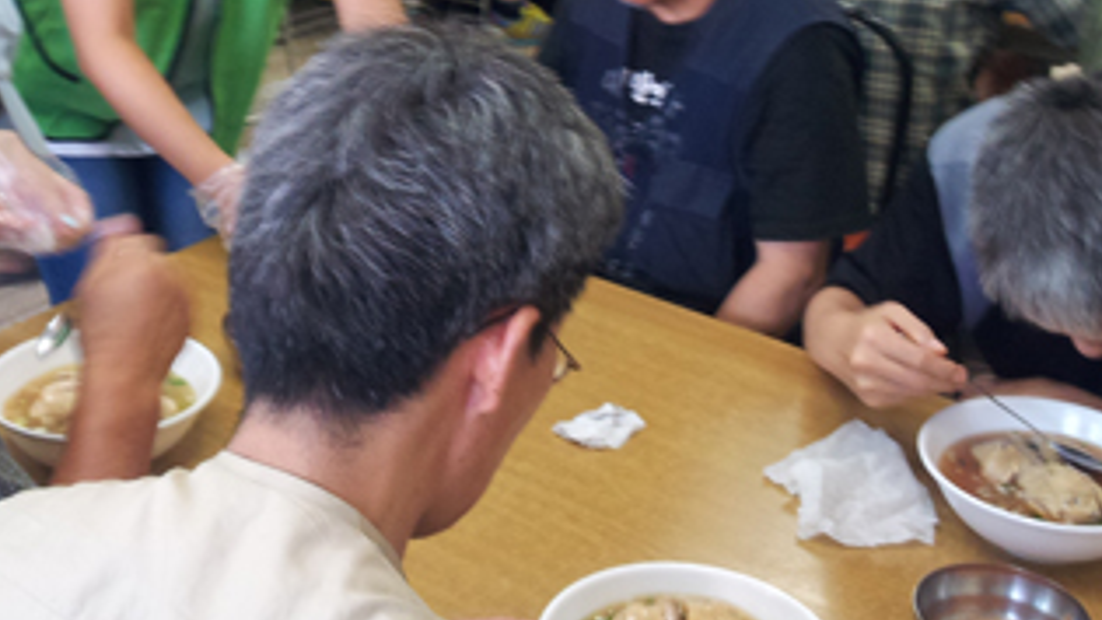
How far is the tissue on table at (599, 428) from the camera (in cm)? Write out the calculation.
Endpoints: (553, 431), (645, 422)
Actual size ~ 9.4 cm
Apparent size = sqrt((645 - 553)**2 + (431 - 422)**2) = 92 px
Focal length ~ 1520 px
Distance = focal length * actual size / apparent size = 1520 * 9.4 / 92 = 155.3 cm
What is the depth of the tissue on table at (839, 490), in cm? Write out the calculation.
Endpoints: (770, 480), (920, 481)
Actual size ~ 14.2 cm
Apparent size = sqrt((920 - 770)**2 + (481 - 480)**2) = 150 px
Distance = focal length * actual size / apparent size = 1520 * 14.2 / 150 = 143.9 cm
